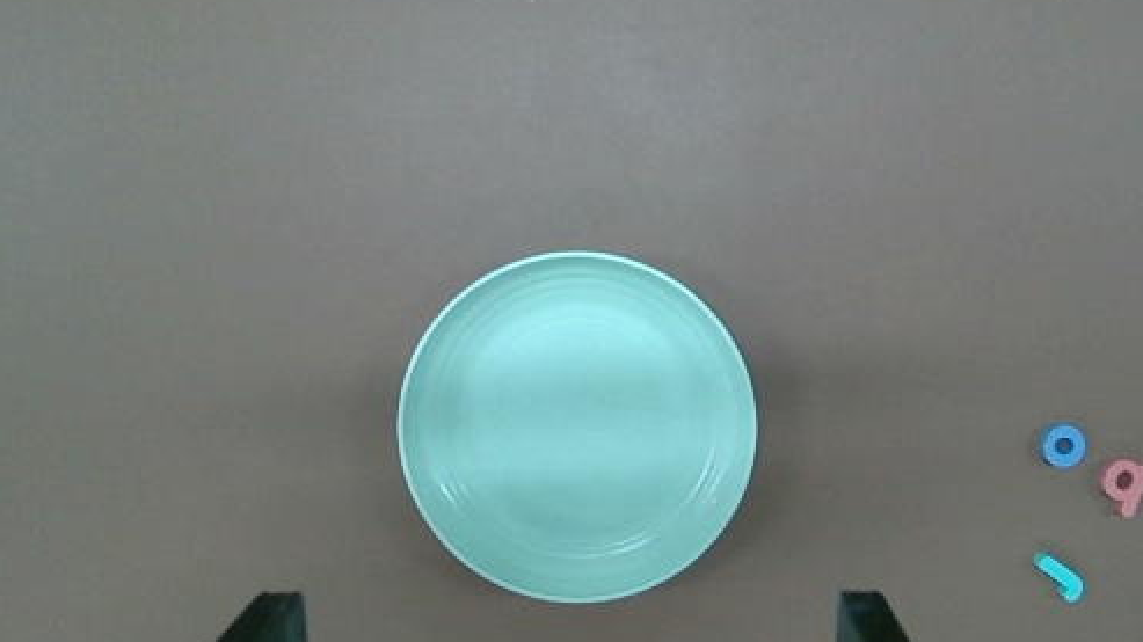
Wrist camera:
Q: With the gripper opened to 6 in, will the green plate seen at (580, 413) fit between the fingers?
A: No
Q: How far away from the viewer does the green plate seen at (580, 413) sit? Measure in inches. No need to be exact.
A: About 20 in
